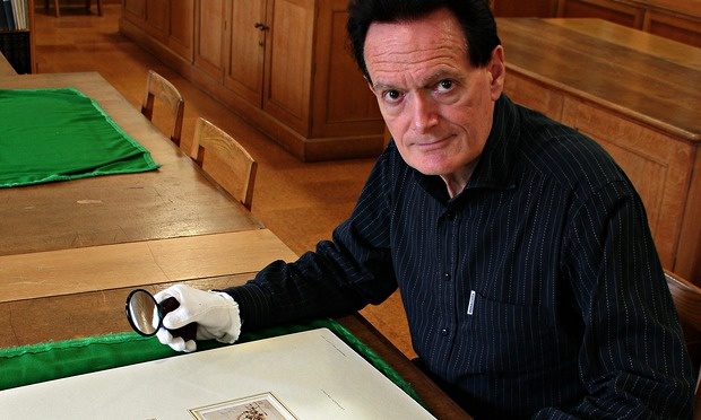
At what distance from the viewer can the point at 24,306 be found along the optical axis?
1.65 meters

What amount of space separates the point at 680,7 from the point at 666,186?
3.30m

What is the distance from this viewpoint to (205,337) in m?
1.50

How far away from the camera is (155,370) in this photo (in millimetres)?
1391

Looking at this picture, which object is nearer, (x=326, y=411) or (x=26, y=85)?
(x=326, y=411)

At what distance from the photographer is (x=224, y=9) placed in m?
5.69

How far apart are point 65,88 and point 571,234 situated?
206 centimetres

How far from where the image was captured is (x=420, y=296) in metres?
1.65

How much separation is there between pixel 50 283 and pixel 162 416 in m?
0.58

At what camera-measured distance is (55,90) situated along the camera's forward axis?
2996 mm

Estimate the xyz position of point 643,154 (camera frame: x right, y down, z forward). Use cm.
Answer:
(91, -17, 308)

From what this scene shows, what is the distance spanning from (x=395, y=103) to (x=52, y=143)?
1.37 meters

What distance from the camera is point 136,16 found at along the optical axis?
7.37 m

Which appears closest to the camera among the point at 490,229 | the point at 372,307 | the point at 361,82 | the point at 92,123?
the point at 490,229

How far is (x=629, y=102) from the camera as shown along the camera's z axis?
319 centimetres

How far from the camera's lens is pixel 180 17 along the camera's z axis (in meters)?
6.45

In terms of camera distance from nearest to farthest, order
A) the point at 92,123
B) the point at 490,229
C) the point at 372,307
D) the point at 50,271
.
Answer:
the point at 490,229, the point at 50,271, the point at 92,123, the point at 372,307

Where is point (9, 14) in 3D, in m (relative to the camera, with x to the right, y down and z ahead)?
(-1.74, -1.00, 5.05)

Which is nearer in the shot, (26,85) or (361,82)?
(26,85)

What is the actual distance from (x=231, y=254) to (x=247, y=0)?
3693 millimetres

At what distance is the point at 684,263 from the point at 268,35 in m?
2.82

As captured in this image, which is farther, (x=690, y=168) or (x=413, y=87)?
(x=690, y=168)

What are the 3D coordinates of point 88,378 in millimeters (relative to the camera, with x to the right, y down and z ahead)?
(-361, 233, 1363)
